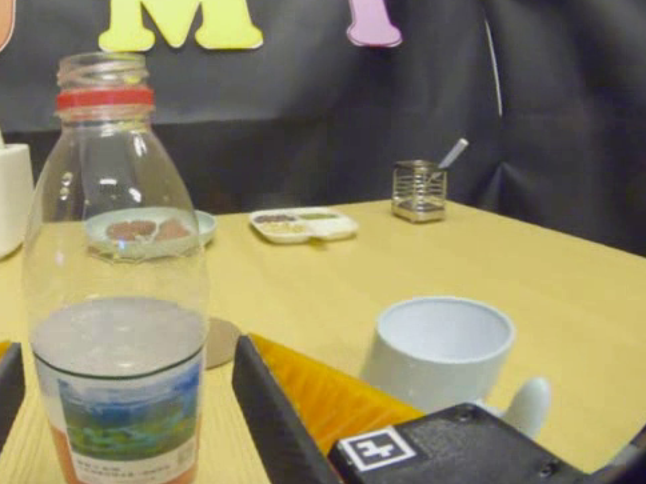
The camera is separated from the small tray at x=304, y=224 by 26 inches.
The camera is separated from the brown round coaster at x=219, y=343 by 13 inches.
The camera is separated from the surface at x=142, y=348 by 4 inches.
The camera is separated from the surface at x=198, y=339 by 5 inches.
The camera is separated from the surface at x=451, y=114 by 42 inches.
